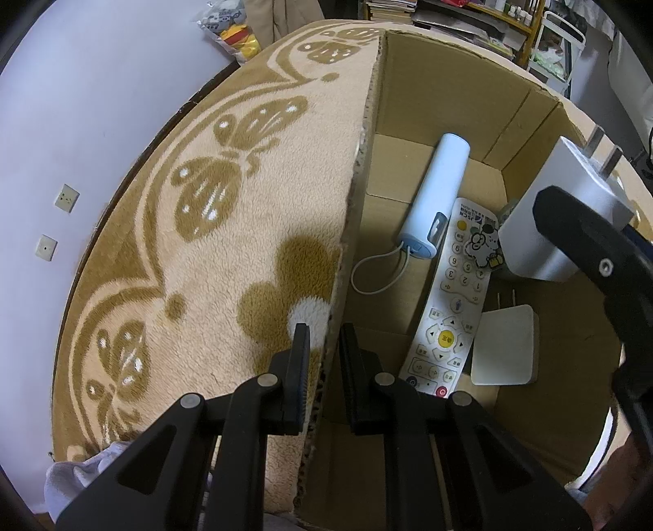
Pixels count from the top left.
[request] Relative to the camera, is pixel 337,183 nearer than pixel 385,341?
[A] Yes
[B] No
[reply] B
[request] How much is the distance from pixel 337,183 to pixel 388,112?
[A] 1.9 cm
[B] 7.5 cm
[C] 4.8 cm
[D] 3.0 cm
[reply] B
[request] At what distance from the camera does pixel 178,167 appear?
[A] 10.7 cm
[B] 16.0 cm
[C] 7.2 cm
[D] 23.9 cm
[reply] D
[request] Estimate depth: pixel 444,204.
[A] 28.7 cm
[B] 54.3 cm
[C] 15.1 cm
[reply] C
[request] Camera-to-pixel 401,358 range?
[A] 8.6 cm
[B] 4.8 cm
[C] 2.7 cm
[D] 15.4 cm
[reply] D
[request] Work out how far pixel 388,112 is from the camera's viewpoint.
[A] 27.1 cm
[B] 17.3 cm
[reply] B
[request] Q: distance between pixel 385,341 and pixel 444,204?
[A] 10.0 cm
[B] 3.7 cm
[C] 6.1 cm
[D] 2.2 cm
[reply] A
